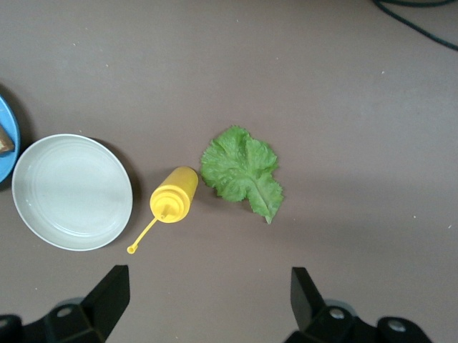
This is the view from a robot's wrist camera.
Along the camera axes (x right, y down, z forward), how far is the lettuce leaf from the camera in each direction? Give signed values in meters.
0.014, -0.014, 0.449
